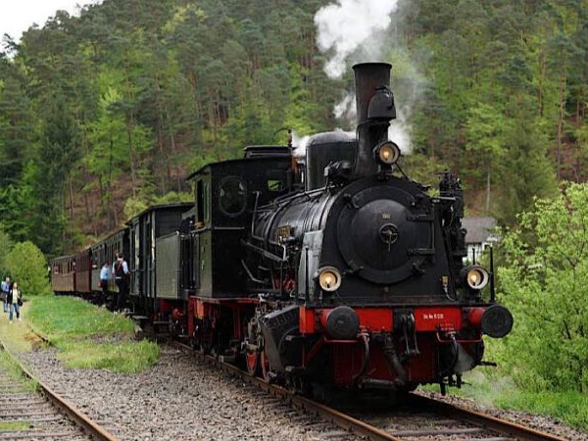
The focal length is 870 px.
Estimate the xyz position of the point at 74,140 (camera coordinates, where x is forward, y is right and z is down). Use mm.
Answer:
(73834, -18652, -6802)

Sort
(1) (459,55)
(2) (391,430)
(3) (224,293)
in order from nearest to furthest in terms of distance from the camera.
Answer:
(2) (391,430) < (3) (224,293) < (1) (459,55)

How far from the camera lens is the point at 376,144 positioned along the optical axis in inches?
386

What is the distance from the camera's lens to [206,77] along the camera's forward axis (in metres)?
66.3

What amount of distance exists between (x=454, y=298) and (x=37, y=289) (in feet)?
168

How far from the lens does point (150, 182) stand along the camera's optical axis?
69.6m

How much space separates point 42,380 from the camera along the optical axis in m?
13.1

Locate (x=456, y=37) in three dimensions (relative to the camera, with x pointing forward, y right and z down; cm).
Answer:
(6436, 1205, -1357)

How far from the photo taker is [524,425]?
8.68m

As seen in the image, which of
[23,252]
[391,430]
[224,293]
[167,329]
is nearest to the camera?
[391,430]

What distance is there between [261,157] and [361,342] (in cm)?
520

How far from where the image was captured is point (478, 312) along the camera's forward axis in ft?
30.4

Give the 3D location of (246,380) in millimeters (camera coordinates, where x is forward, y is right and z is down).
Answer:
(12509, -686, 2312)

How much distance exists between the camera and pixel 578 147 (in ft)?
221

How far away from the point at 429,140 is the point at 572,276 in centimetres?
4888

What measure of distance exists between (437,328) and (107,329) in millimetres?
14840

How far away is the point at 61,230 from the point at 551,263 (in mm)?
59718

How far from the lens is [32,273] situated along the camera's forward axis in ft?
187

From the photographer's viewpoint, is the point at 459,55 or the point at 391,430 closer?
the point at 391,430

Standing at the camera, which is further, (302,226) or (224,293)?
(224,293)

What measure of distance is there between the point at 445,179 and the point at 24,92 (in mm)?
74625

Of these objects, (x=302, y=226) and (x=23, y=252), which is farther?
(x=23, y=252)

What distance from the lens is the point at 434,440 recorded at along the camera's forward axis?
8.04 metres
